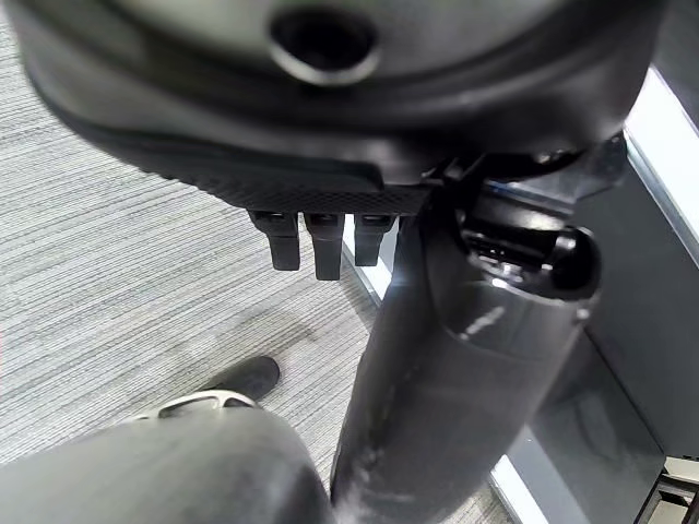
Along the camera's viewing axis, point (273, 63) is 0.047 m out.
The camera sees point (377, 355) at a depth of 0.084 m.
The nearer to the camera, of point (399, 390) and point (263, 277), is point (399, 390).
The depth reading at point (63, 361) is 0.493 m.
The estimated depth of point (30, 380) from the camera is 0.478 m.
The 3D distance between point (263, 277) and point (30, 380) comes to 0.365 m.
